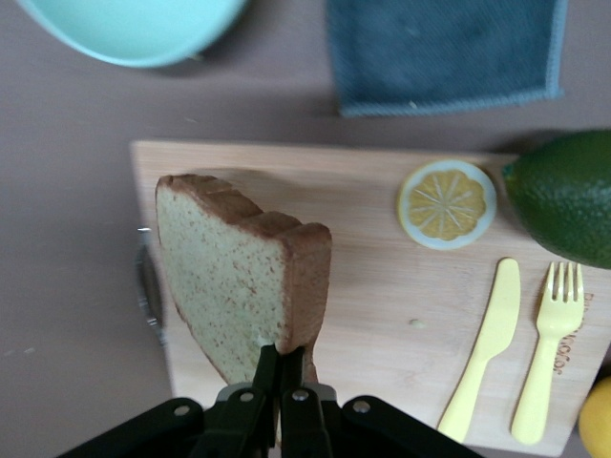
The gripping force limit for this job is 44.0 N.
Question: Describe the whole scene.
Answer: A light wooden board lies on a greyish surface with food and yellow cutlery on it. A black gripper reaches in from the bottom edge to a thick slice of bread. A blue cloth and a turquoise dish are partly visible along the top.

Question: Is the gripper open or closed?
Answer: The gripper's fingers are nearly closed, at the edge of the bread.

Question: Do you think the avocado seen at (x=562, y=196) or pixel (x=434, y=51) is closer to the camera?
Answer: the avocado seen at (x=562, y=196)

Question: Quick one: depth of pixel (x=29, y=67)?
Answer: 24.3 cm

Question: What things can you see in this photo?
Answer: There is a slice of bread, a wooden board, a lemon slice, a yellow knife and fork, a green avocado-like fruit, a blue cloth, part of a turquoise dish, part of a yellow round object and a black gripper.

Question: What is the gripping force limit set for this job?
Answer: 44.0 N

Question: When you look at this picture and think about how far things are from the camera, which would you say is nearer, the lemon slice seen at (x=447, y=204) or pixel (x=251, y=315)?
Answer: pixel (x=251, y=315)

